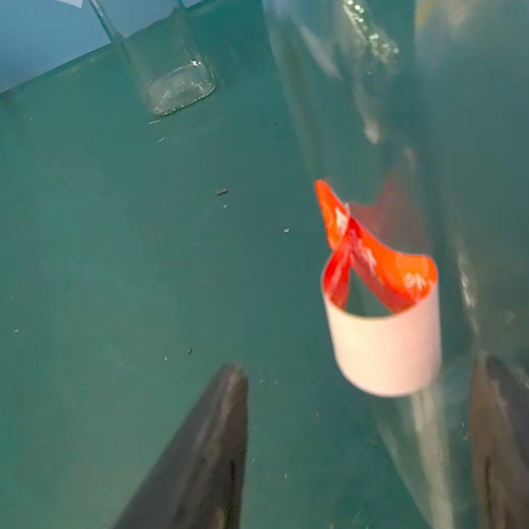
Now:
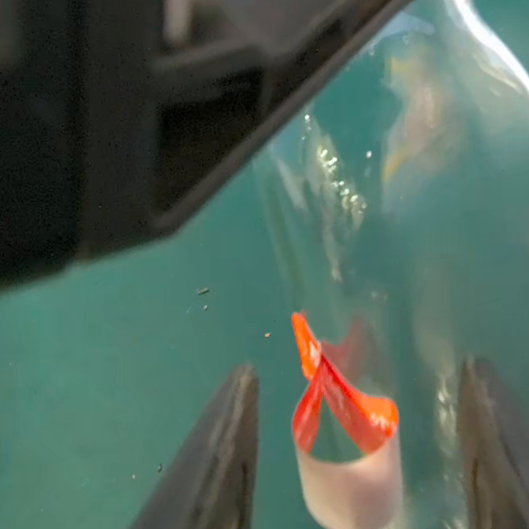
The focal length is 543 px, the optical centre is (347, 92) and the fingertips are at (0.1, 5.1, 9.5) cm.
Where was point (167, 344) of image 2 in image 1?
[189, 240]
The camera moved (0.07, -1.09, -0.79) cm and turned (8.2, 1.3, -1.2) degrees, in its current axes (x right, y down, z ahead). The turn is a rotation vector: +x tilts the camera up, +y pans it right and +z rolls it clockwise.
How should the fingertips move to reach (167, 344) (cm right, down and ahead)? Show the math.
Same point in image 1: (189, 240)
Lens distortion: small, but non-square pixels can throw off triangulation
Depth ≈ 32.0 cm
Right of the camera ≈ -10.7 cm
Down from the camera ≈ 13.9 cm
Offset = (right, down, depth) - fingertips = (-10.7, 13.9, 32.0) - (0.1, 5.1, 9.5) = (-10.8, 8.8, 22.5) cm
Between the fingers? no
